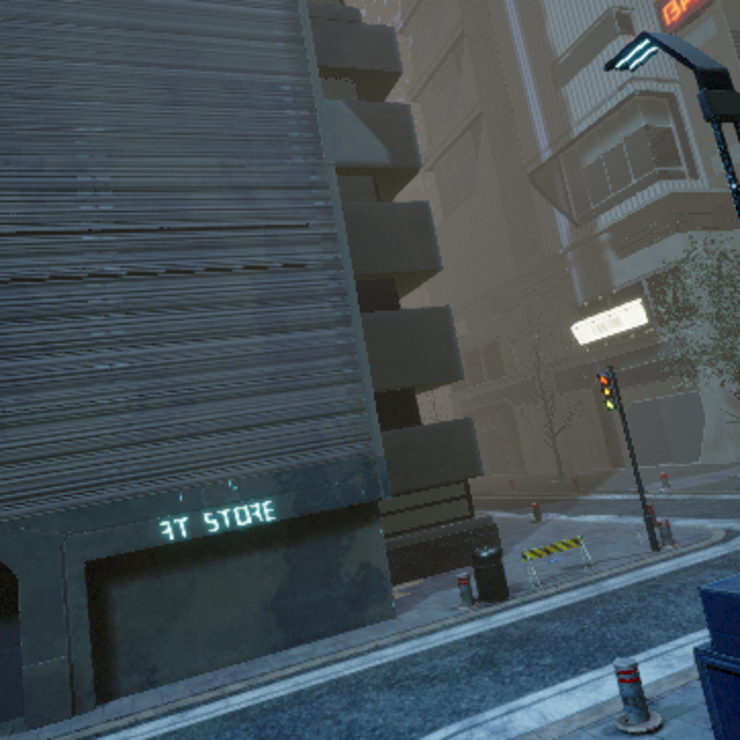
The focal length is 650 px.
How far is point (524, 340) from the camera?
40.2 m

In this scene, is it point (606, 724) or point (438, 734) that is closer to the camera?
point (606, 724)

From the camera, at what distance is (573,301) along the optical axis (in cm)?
3552

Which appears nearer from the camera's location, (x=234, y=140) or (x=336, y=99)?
(x=234, y=140)

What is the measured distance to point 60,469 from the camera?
10.9m

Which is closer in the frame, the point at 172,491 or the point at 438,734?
the point at 438,734

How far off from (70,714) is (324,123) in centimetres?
1134

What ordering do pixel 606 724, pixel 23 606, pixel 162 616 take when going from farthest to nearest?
1. pixel 162 616
2. pixel 23 606
3. pixel 606 724

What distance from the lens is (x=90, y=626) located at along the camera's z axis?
10.9 m

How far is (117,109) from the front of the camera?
12.2 m

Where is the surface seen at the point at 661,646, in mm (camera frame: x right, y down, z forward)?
(3809, 3570, 8771)

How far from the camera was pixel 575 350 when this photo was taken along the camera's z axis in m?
35.9

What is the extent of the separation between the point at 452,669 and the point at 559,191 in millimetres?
31585

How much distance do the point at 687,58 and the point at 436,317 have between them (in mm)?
11286

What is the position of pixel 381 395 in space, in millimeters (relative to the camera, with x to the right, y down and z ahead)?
(301, 585, 16811)

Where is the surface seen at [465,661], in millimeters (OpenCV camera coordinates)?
(1366, 4100, 9671)

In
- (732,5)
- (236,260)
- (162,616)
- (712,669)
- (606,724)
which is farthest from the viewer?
(732,5)

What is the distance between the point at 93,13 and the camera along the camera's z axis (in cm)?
1231

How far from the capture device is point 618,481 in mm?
28610

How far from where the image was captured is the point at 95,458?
1107 centimetres

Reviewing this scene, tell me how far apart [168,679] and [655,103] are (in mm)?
31400

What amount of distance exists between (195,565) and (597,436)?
28117mm

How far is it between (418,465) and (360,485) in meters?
3.97
